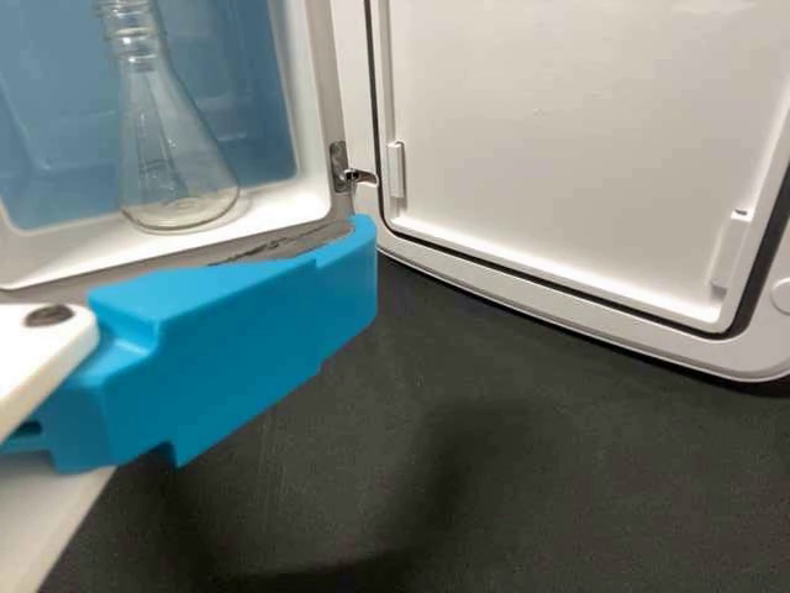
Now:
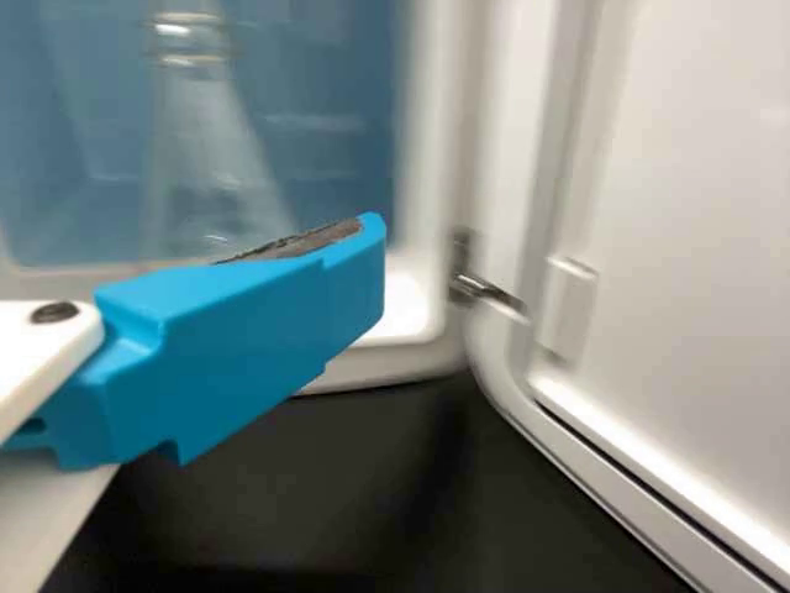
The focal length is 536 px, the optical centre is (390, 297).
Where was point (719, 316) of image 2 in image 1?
[459, 150]
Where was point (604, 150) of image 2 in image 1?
[394, 75]
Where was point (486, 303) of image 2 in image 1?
[356, 183]
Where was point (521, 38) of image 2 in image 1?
[342, 20]
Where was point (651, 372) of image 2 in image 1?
[442, 192]
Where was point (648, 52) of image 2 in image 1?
[400, 21]
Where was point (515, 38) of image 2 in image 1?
[338, 20]
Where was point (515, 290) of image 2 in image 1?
[369, 169]
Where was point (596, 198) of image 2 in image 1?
[397, 103]
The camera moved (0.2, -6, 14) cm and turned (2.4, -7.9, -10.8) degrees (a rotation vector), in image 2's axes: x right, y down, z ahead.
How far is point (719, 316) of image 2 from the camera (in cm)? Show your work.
In image 1: (459, 150)
Lens distortion: small
With the camera's turn undone = (459, 150) rotated by (-2.4, 7.9, 10.8) degrees = (560, 192)
Disparity in x = 560 - 719 = -159 px
Pixels from centre = 560 - 390 = 170 px
Depth = (focal length * move right - pixels from centre * move ahead) / disparity = (536 * 0.2 - 170 * 14) / (-159) = (107.2 - 2380) / (-159) = -2272.8 / (-159) = 14.3 cm
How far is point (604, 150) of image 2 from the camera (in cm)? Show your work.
In image 1: (394, 75)
Lens distortion: small
With the camera's turn undone = (394, 75) rotated by (-2.4, 7.9, 10.8) degrees = (507, 109)
Disparity in x = 507 - 604 = -97 px
Pixels from centre = 507 - 390 = 117 px
Depth = (focal length * move right - pixels from centre * move ahead) / disparity = (536 * 0.2 - 117 * 14) / (-97) = (107.2 - 1638) / (-97) = -1530.8 / (-97) = 15.8 cm
